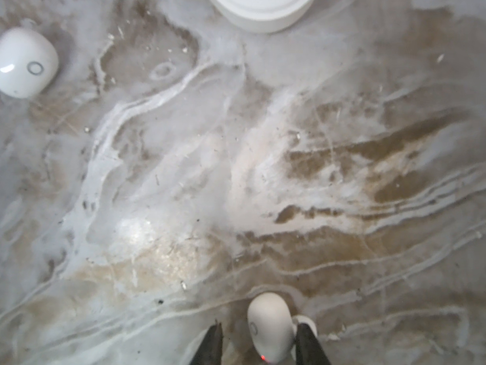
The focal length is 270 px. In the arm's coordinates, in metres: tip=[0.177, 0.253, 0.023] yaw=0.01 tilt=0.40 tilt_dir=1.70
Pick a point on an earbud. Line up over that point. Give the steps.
Earbud: pixel (17, 61)
Spot straight below the gripper: (255, 331)
Error right in the image ~ -0.073 m
Error up in the image ~ 0.089 m
Image right, in the arm's axes = (cos(yaw), sin(yaw)) = (cos(0.01), sin(0.01)) = (1.000, 0.010)
Image up, in the arm's axes = (-sin(yaw), cos(yaw)) = (-0.010, 1.000)
Move = error right * image right + error up * image up = -0.073 * (1.000, 0.010) + 0.089 * (-0.010, 1.000) = (-0.074, 0.088) m
Target = tip + move = (0.177, 0.253) + (-0.074, 0.088) = (0.103, 0.341) m
Distance to move = sqrt((-0.074)**2 + 0.088**2) = 0.115 m
Lined up before the move (within 0.02 m)? 0.115 >= 0.02, so no
